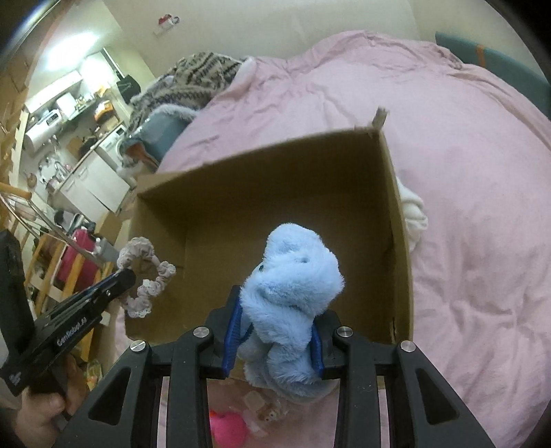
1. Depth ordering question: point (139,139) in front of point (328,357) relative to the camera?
no
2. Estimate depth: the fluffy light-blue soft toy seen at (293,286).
8.1 cm
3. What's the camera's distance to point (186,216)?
31.2 cm
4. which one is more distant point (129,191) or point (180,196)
point (129,191)
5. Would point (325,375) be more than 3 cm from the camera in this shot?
yes
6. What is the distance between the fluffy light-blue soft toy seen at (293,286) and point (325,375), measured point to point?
3.8 cm
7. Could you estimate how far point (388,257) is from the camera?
17.8 cm
